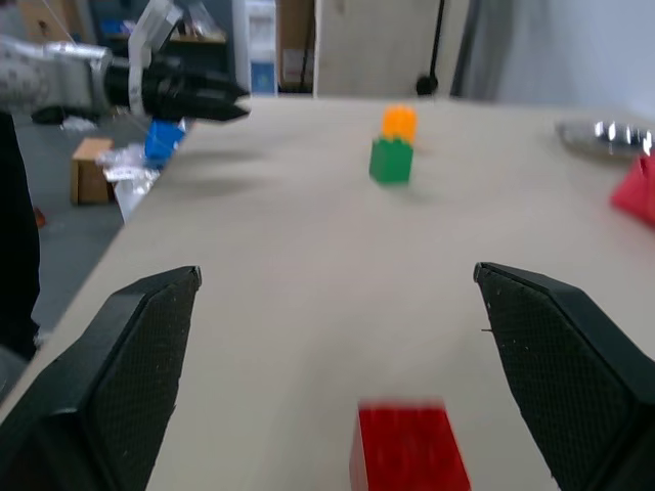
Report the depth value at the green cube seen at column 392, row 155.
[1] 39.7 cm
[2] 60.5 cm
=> 1
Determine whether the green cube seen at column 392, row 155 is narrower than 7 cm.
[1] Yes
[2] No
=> 1
